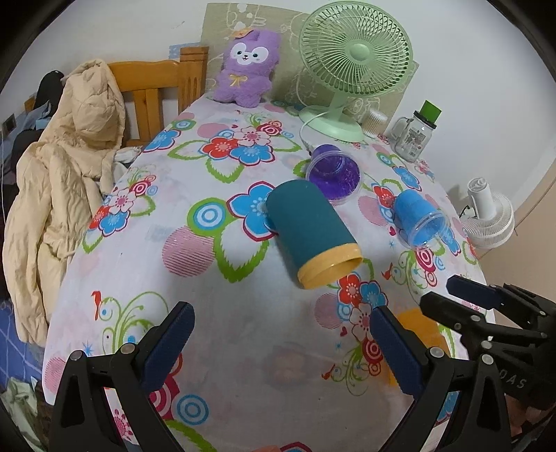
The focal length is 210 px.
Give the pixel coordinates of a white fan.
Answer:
[486, 216]

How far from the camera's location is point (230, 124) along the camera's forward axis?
369 mm

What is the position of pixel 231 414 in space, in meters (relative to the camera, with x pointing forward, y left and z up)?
(0.130, 0.040, -0.141)

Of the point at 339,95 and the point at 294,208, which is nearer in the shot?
the point at 294,208

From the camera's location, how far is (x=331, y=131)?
0.427 meters

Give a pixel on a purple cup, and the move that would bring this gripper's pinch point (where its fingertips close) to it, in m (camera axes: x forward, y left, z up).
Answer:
[333,169], offset (0.189, -0.086, 0.151)

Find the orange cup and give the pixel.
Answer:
[417,330]

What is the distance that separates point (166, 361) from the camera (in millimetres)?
74

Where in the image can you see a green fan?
(350, 63)

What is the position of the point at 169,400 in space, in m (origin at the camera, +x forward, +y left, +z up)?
(0.123, 0.092, -0.131)

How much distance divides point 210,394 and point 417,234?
0.357 m

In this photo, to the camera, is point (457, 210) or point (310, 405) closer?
point (310, 405)

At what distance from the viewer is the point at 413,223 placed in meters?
0.259

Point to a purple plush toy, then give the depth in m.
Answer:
[242,69], 0.362 m

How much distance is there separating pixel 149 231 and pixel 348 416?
10.99 inches

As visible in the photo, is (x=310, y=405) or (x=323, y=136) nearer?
(x=310, y=405)

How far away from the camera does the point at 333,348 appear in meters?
0.182

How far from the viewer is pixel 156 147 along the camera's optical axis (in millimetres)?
288

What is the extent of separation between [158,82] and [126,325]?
24.25 inches

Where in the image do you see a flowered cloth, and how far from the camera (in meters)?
(209, 277), 0.195 meters

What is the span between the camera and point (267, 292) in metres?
0.201

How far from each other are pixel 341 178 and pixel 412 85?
485 mm

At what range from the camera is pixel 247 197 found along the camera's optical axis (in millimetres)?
265
